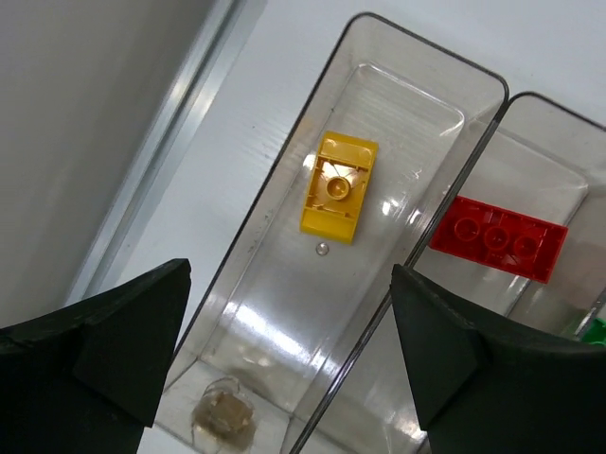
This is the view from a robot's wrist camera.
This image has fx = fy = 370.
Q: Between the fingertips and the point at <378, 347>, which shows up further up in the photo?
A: The fingertips.
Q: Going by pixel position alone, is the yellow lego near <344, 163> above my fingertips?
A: Yes.
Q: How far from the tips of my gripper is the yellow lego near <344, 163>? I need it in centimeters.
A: About 8.3 centimetres.
